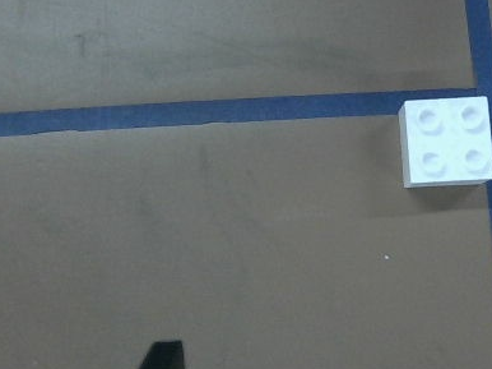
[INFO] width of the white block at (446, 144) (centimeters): 3.3
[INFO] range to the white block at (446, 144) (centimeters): 22.2
